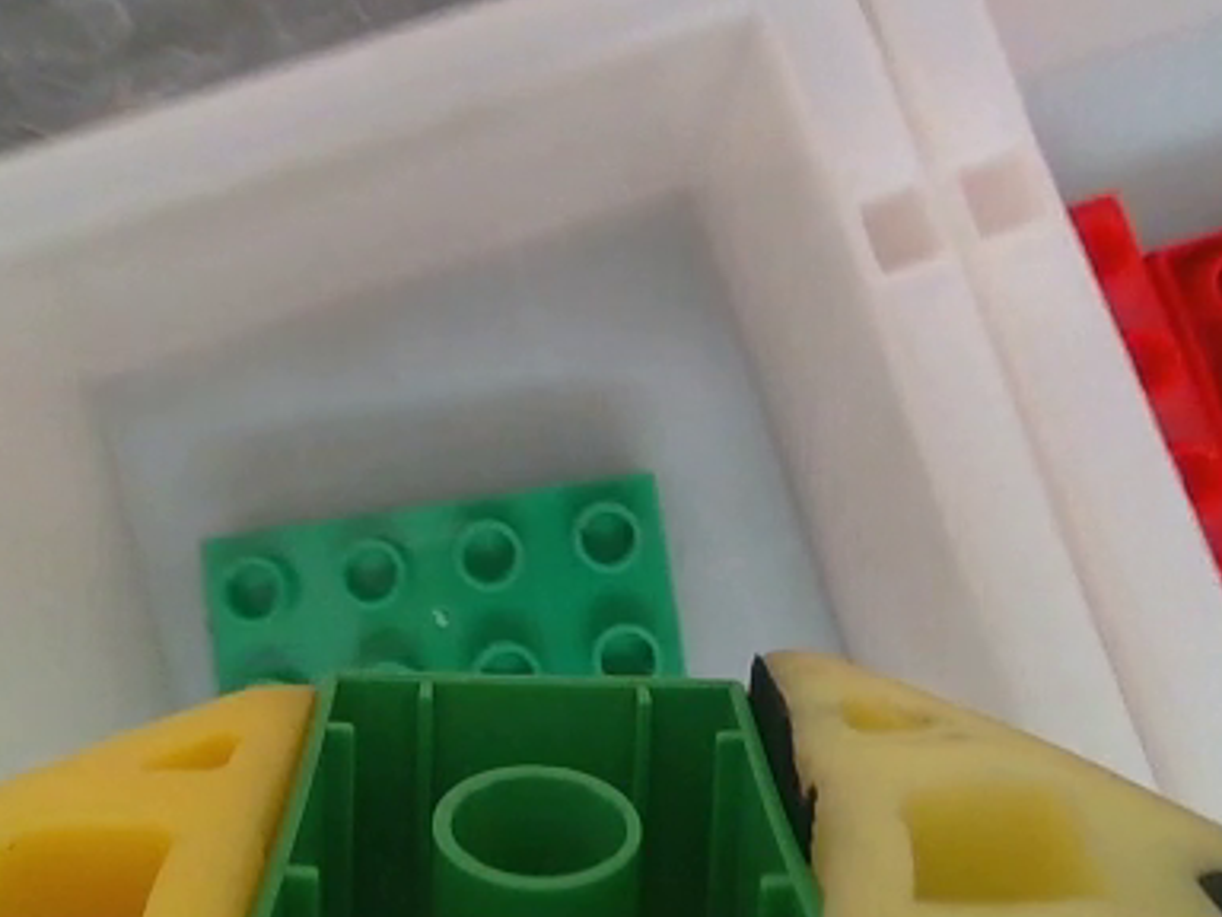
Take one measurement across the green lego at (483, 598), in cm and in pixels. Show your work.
True span ≈ 6.2 cm
Edges: (210, 638), (670, 572)
Apparent span = √((670 - 210)² + (638 - 572)²) = 465 px
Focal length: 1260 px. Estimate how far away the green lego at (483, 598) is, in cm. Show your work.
Depth = focal length · true span / apparent span = 1260 · 6.2 / 465 = 16.8 cm
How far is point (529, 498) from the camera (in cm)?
17.0
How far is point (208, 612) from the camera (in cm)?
16.8
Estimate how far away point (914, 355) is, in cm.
11.5
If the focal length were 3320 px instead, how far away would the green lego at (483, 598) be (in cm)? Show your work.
Depth = focal length · true span / apparent span = 3320 · 6.2 / 465 = 44.3 cm
